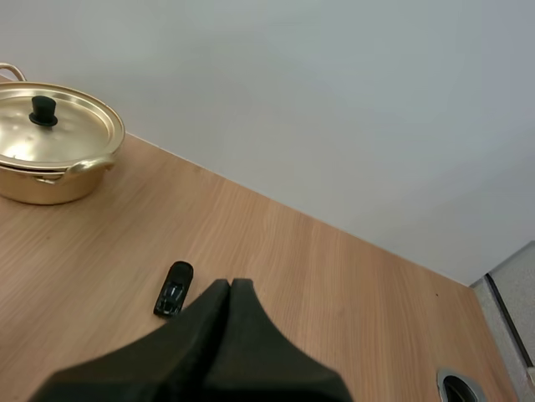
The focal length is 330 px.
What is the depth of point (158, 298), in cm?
34.1
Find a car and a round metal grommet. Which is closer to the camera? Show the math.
Car: pixel (174, 289), depth ≈ 35.2 cm
Round metal grommet: pixel (456, 388), depth ≈ 42.4 cm
Depths: 35.2 < 42.4
Closer: car
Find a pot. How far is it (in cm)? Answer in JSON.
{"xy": [50, 179], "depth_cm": 34.3}
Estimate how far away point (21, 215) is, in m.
0.363
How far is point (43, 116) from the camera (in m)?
0.361
